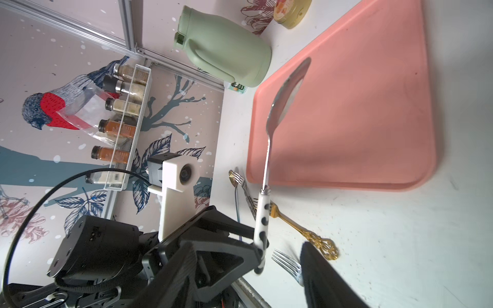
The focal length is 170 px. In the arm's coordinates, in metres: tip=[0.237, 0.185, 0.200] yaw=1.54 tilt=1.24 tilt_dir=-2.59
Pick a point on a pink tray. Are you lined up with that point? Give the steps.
Pink tray: pixel (355, 134)
Spot straight below the gripper: (402, 247)
Error right in the picture ≈ -0.012 m
Error up in the picture ≈ 0.137 m
Picture right, in the arm's axes = (cos(yaw), sin(yaw)) = (cos(1.54), sin(1.54)) = (0.031, 1.000)
Picture up, in the arm's axes = (-sin(yaw), cos(yaw)) = (-1.000, 0.031)
Move = error right × picture right + error up × picture up = -0.012 × (0.031, 1.000) + 0.137 × (-1.000, 0.031) = (-0.137, -0.008) m
New position = tip + move = (0.237, 0.185) + (-0.137, -0.008) = (0.100, 0.177) m
Length of the move = √((-0.137)² + (-0.008)²) = 0.137 m
Lined up (within 0.02 m)? 0.137 ≥ 0.02, so no
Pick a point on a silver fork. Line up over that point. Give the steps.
Silver fork: pixel (288, 263)
Spot straight below the gripper: (402, 247)
Error right in the picture ≈ -0.183 m
Error up in the picture ≈ -0.030 m
Picture right, in the arm's axes = (cos(yaw), sin(yaw)) = (cos(1.54), sin(1.54)) = (0.031, 1.000)
Picture up, in the arm's axes = (-sin(yaw), cos(yaw)) = (-1.000, 0.031)
Move = error right × picture right + error up × picture up = -0.183 × (0.031, 1.000) + (-0.030) × (-1.000, 0.031) = (0.024, -0.184) m
New position = tip + move = (0.237, 0.185) + (0.024, -0.184) = (0.261, 0.001) m
Length of the move = √(0.024² + (-0.184)²) = 0.186 m
Lined up before the move (within 0.02 m)? 0.186 ≥ 0.02, so no
